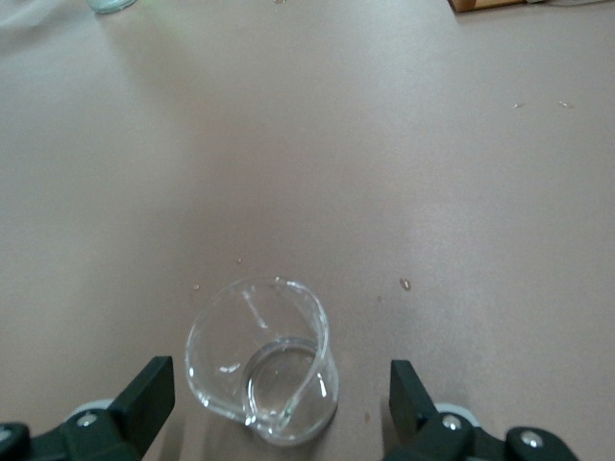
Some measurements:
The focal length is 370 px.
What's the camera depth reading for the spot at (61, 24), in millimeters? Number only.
534
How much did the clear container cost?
Can't tell from the photo.
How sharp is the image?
It is a little soft and grainy, but the main objects are easy to make out.
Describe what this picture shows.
A clear, round container stands between two black gripper fingers on a plain beige-grey surface with a few droplets on it, and parts of other objects show at the top edge.
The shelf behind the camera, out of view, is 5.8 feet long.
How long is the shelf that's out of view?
5.8 feet
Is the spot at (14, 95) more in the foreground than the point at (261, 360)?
No
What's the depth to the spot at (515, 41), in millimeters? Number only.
310
